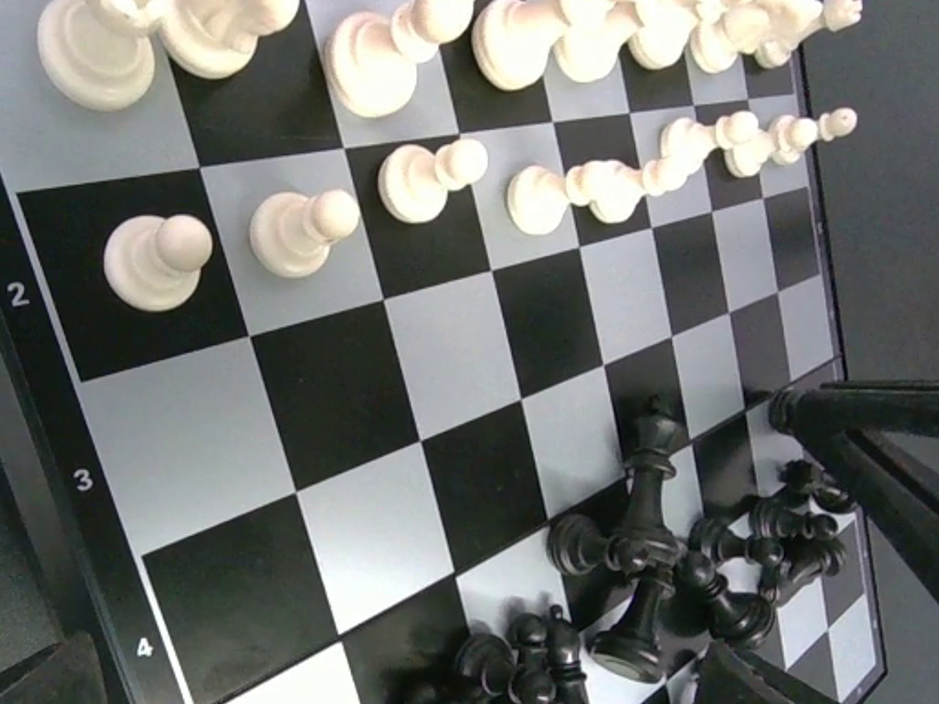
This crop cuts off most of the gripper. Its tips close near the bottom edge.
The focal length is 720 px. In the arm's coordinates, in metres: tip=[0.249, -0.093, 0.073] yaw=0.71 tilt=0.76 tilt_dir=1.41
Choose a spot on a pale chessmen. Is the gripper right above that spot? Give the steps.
Pale chessmen: pixel (209, 32)
Going straight down, the gripper lands at: (248, 612)
Error right in the picture ≈ -0.013 m
Error up in the picture ≈ 0.103 m
Picture right, in the arm's axes = (cos(yaw), sin(yaw)) = (cos(0.71), sin(0.71)) = (0.758, 0.652)
Picture up, in the arm's axes = (-sin(yaw), cos(yaw)) = (-0.652, 0.758)
Move = error right × picture right + error up × picture up = -0.013 × (0.758, 0.652) + 0.103 × (-0.652, 0.758) = (-0.077, 0.070) m
Goal = tip + move = (0.249, -0.093) + (-0.077, 0.070) = (0.172, -0.023) m
Distance to move = √((-0.077)² + 0.070²) = 0.104 m
Lined up (within 0.02 m)? 0.104 ≥ 0.02, so no
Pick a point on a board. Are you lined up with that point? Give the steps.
Board: pixel (282, 483)
Going straight down, the gripper lands at: (248, 612)
Error right in the picture ≈ 0.007 m
Error up in the picture ≈ 0.025 m
Picture right, in the arm's axes = (cos(yaw), sin(yaw)) = (cos(0.71), sin(0.71)) = (0.758, 0.652)
Picture up, in the arm's axes = (-sin(yaw), cos(yaw)) = (-0.652, 0.758)
Move = error right × picture right + error up × picture up = 0.007 × (0.758, 0.652) + 0.025 × (-0.652, 0.758) = (-0.011, 0.024) m
Goal = tip + move = (0.249, -0.093) + (-0.011, 0.024) = (0.238, -0.069) m
Distance to move = √((-0.011)² + 0.024²) = 0.026 m
Lined up (within 0.02 m)? 0.026 ≥ 0.02, so no
